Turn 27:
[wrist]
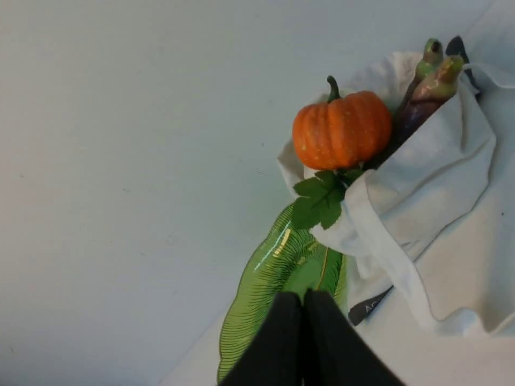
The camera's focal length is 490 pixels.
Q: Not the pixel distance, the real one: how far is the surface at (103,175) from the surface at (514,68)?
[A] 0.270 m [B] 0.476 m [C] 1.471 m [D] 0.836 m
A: B
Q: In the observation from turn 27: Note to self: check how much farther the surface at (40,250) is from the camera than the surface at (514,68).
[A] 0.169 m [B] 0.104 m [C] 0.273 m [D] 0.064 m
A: C
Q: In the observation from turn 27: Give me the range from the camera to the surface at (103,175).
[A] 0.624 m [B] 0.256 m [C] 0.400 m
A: A
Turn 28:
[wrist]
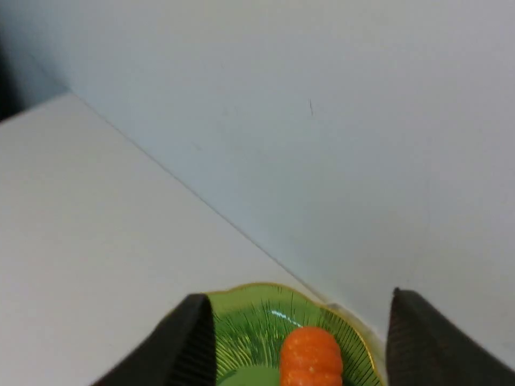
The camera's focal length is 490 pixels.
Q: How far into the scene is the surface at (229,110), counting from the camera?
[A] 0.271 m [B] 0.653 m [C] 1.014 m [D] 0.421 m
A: D
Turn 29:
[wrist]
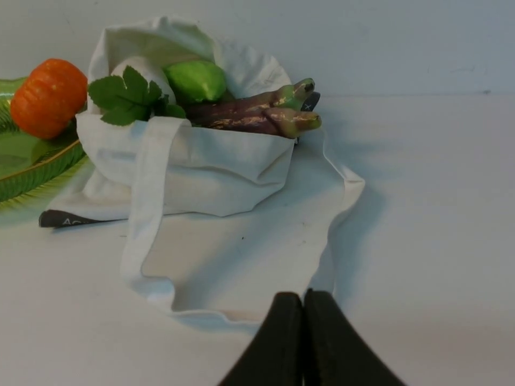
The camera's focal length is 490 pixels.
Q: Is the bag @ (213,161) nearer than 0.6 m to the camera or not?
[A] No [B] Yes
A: B
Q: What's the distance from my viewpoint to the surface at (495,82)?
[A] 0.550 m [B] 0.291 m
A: A
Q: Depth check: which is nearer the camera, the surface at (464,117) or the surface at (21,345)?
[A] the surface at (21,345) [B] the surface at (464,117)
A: A
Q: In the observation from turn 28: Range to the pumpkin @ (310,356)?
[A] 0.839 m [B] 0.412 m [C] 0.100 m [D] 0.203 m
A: B
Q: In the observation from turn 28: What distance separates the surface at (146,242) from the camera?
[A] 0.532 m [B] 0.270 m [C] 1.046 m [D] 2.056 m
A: A
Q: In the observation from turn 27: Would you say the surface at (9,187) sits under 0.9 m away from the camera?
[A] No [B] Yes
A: B
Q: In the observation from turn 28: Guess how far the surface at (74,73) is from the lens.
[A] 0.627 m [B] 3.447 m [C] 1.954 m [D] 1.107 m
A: A
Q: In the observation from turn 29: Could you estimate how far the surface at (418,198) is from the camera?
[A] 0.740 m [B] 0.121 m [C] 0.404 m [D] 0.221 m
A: C
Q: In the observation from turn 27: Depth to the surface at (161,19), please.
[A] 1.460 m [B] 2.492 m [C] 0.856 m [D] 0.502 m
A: D
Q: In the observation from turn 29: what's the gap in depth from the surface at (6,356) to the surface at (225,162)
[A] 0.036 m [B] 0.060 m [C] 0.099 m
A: C
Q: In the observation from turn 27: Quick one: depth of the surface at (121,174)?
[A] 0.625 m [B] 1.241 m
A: A
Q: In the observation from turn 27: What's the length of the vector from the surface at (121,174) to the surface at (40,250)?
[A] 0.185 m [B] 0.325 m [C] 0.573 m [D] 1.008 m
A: A
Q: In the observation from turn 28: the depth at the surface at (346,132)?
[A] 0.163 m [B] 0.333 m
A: B
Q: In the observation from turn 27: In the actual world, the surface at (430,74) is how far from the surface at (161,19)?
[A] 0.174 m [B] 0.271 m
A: B
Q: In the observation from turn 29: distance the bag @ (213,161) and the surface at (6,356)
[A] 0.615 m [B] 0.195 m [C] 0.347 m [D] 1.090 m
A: B
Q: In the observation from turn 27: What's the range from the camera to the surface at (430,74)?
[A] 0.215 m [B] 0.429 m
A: B
